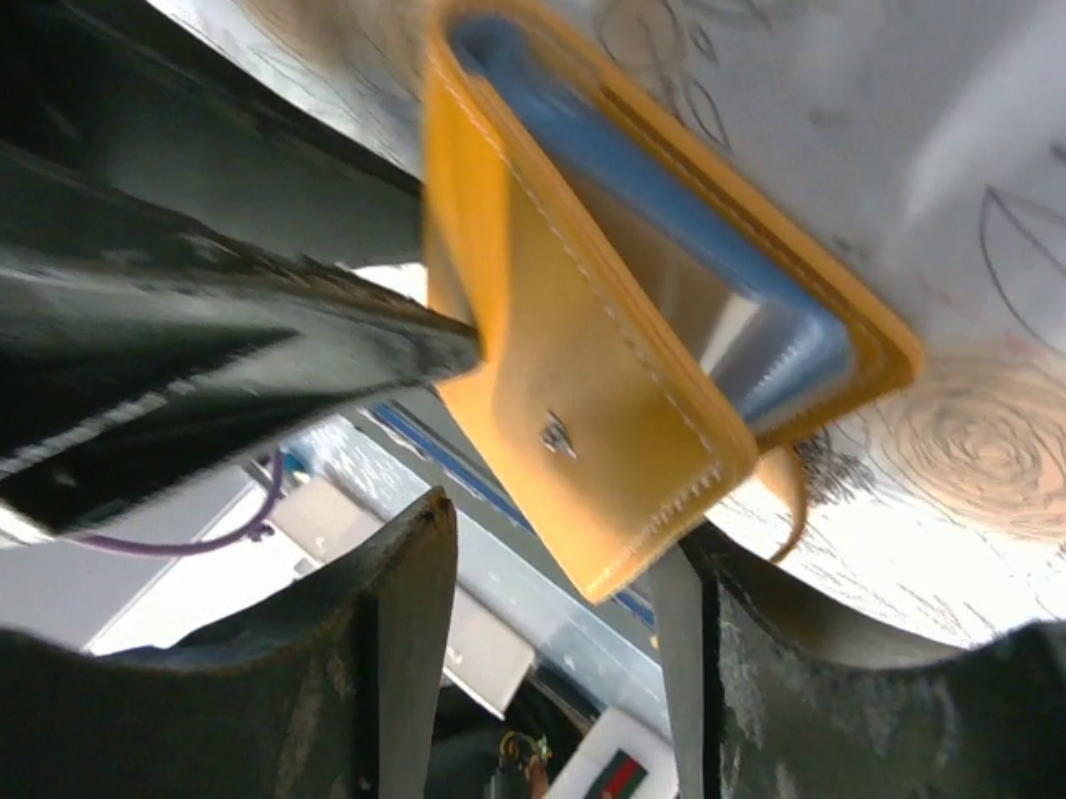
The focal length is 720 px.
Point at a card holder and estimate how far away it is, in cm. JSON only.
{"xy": [618, 411], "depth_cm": 10.2}
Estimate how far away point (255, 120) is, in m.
0.12
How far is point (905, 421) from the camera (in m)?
0.11
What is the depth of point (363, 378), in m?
0.13
